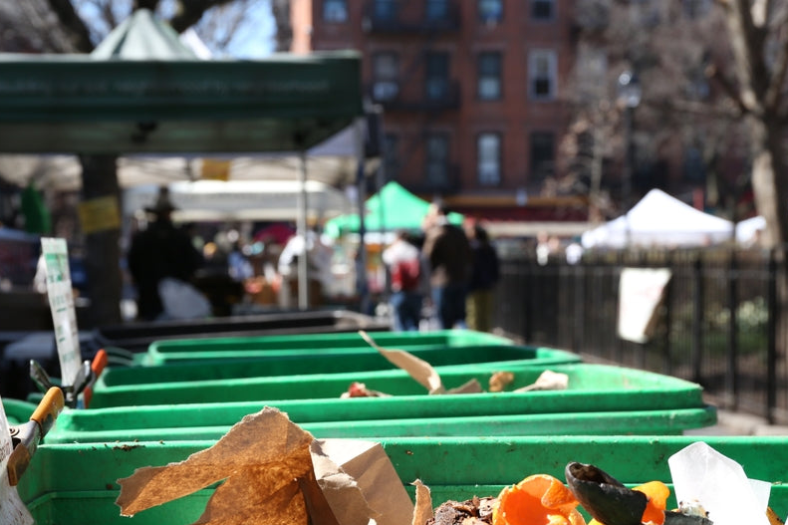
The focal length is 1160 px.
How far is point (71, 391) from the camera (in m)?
3.095
